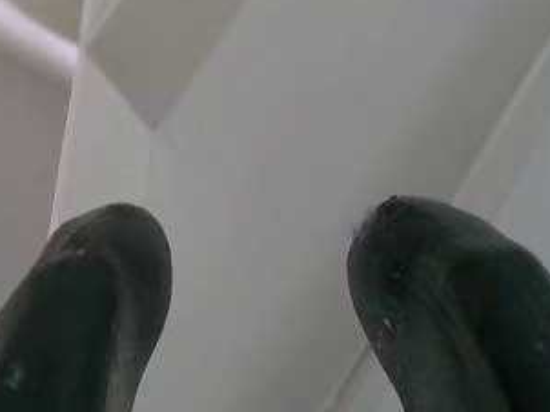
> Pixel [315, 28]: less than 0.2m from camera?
yes
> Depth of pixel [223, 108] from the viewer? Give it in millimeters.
159
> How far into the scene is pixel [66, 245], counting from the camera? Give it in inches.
3.2
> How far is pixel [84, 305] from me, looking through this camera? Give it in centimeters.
6.9
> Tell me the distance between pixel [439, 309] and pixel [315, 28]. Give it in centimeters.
10.1
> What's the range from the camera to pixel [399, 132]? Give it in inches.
5.9
